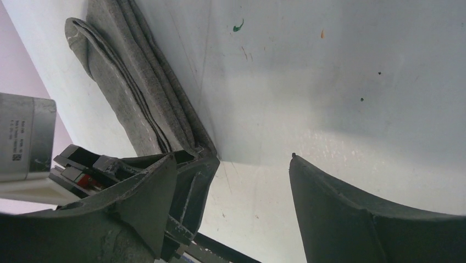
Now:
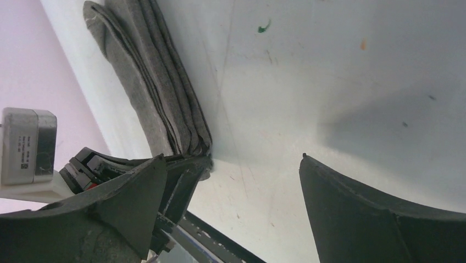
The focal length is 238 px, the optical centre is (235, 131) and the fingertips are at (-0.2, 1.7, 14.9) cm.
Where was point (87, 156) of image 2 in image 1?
[73, 152]
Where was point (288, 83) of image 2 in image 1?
[262, 75]
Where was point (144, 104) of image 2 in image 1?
[131, 115]
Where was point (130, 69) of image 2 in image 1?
[115, 81]
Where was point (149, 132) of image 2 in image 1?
[138, 144]
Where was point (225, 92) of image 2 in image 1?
[205, 90]
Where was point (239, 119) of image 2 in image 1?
[221, 114]
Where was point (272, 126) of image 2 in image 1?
[251, 118]
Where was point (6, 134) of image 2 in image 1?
out of view
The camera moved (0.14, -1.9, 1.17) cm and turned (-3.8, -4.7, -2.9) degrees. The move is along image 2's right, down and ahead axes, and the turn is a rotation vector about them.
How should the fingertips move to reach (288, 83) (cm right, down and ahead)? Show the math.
In image 1: (262, 75)
Lens distortion: small
Corrected for the turn = (262, 75) rotated by (3.8, 4.7, 2.9) degrees = (286, 59)
Shift in y = 59 - 83 = -24 px
Pixels from centre = 59 - 131 = -72 px
Depth = (focal length × move down - pixels from centre × move ahead) / shift = (238 × (-1.9) - (-72) × 1.17) / (-24) = (-452.2 - (-84.24)) / (-24) = -367.96 / (-24) = 15.3 cm
Right of the camera = (x - centre x) × depth / focal length = (288 - 235) × 15.3 / 238 = 3.4 cm
Down from the camera = (y - centre y) × depth / focal length = (83 - 131) × 15.3 / 238 = -3.1 cm
Offset = (right, down, depth) - fingertips = (3.4, -3.1, 15.3) - (-0.2, 1.7, 14.9) = (3.6, -4.8, 0.4) cm
Would the fingertips close on that exact spot? no
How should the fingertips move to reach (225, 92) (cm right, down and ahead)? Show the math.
In image 1: (205, 90)
Lens distortion: small
Corrected for the turn = (205, 90) rotated by (3.8, 4.7, 2.9) degrees = (227, 73)
Shift in y = 73 - 92 = -19 px
Pixels from centre = 73 - 131 = -58 px
Depth = (focal length × move down - pixels from centre × move ahead) / shift = (238 × (-1.9) - (-58) × 1.17) / (-19) = (-452.2 - (-67.86)) / (-19) = -384.34 / (-19) = 20.2 cm
Right of the camera = (x - centre x) × depth / focal length = (225 - 235) × 20.2 / 238 = -0.8 cm
Down from the camera = (y - centre y) × depth / focal length = (92 - 131) × 20.2 / 238 = -3.3 cm
Offset = (right, down, depth) - fingertips = (-0.8, -3.3, 20.2) - (-0.2, 1.7, 14.9) = (-0.6, -5.0, 5.3) cm
Would the fingertips close on that exact spot? no
